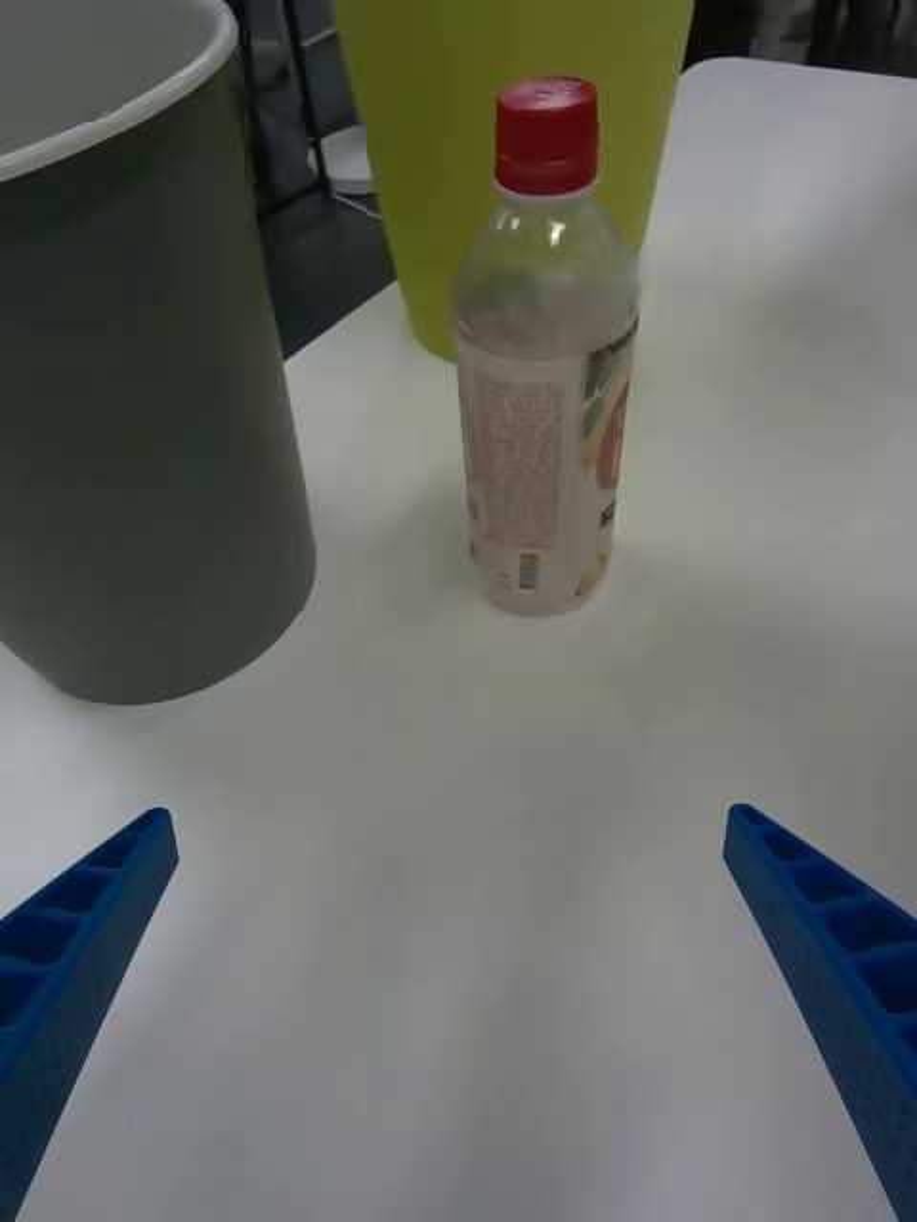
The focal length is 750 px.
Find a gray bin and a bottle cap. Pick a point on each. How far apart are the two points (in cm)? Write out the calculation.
Gray bin: pixel (153, 499), depth ≈ 26.5 cm
Bottle cap: pixel (545, 134), depth ≈ 21.3 cm
Offset in the image plane ≈ 16.4 cm
Depth offset = 26.5 - 21.3 = 5.2 cm
Distance = sqrt(offset in the image plane^2 + depth offset^2) = sqrt(16.4^2 + 5.2^2) = 17.2 cm
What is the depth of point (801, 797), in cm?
29.8
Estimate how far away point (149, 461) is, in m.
0.253
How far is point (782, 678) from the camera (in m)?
0.331
